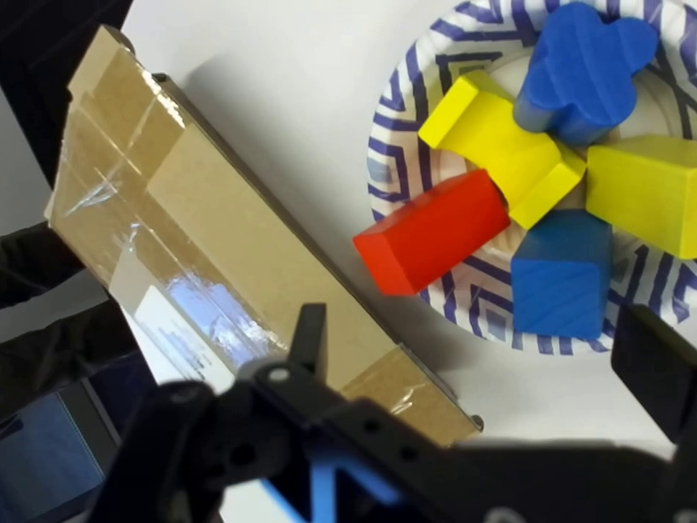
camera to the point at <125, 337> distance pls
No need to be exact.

approximately 1.23 meters

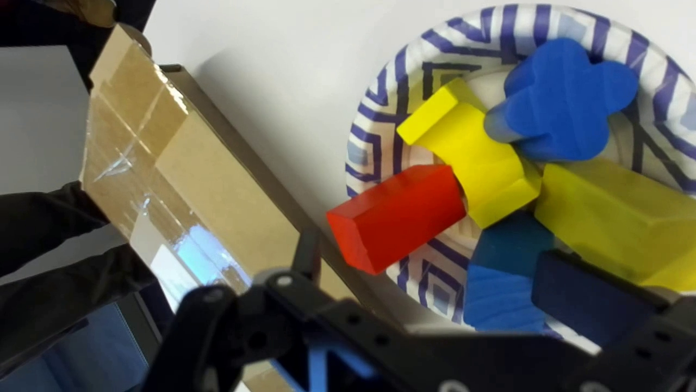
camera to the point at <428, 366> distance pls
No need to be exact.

approximately 0.07 meters

